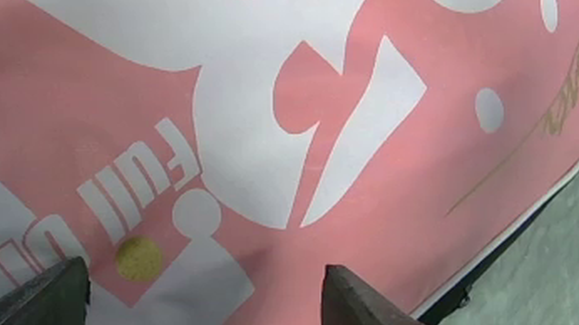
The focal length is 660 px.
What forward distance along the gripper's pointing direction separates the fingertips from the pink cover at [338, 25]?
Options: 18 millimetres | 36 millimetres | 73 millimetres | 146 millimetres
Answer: 73 millimetres
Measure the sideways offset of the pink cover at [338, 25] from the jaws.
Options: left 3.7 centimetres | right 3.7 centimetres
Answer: right 3.7 centimetres
